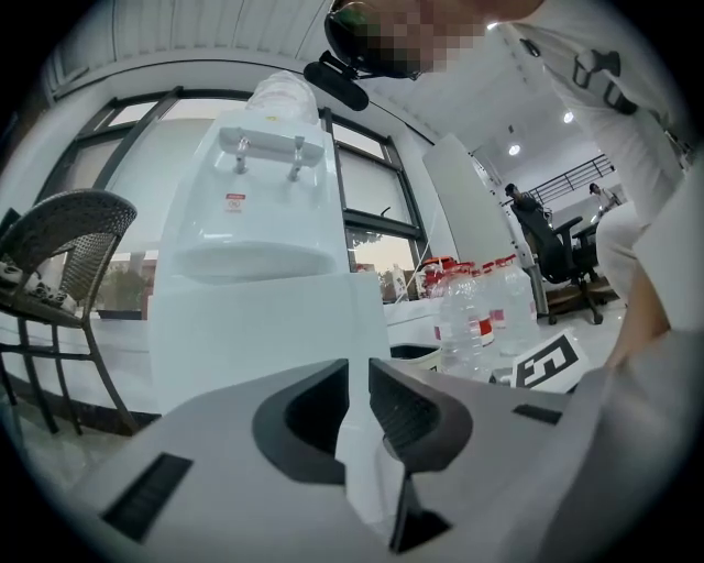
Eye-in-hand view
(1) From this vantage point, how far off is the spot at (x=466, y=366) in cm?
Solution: 59.0 centimetres
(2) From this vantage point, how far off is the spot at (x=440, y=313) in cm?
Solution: 69.3 centimetres
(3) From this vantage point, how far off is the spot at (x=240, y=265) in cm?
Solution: 18.6 centimetres
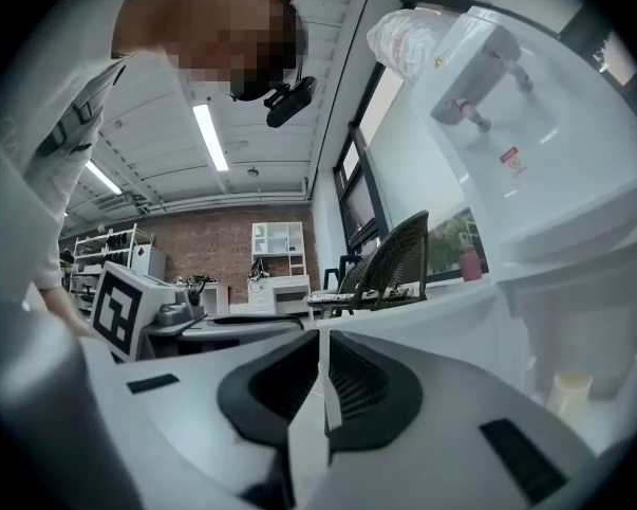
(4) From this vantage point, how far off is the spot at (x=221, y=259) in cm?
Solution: 308.1 centimetres
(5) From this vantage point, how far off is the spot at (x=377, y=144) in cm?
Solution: 149.3 centimetres
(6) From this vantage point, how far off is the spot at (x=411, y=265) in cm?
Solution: 56.9 centimetres
